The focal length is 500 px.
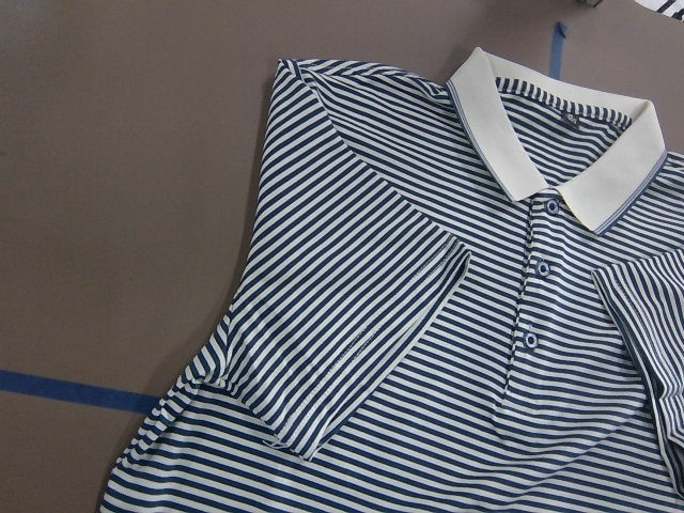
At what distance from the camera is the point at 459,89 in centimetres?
35.7

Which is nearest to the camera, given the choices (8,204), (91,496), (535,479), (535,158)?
(91,496)

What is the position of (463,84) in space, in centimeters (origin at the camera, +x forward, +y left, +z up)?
(35.8, -8.7, 12.6)

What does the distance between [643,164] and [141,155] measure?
1.203 ft

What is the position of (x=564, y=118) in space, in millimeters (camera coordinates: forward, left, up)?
(380, -170, 108)

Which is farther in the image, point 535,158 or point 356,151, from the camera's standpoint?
point 535,158

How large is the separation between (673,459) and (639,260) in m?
0.139

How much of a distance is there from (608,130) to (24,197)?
16.18 inches

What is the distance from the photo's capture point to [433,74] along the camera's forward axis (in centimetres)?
37.3

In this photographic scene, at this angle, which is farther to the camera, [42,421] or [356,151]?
[356,151]

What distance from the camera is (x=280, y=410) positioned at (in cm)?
27.6

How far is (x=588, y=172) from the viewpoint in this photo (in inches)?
14.82

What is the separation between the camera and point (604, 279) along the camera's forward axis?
35.8cm

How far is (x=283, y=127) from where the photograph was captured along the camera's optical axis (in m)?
0.322

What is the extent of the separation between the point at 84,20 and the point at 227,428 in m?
0.268

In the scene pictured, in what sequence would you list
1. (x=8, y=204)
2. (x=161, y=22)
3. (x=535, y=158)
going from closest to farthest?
(x=8, y=204) → (x=161, y=22) → (x=535, y=158)

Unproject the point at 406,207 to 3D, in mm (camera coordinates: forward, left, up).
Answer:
(335, -43, 35)

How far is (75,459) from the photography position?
10.14 inches

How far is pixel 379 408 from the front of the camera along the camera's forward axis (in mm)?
296

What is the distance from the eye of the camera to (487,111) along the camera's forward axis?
36.0cm

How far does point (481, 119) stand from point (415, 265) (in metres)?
0.122

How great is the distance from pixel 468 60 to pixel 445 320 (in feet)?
0.628

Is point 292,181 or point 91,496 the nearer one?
point 91,496
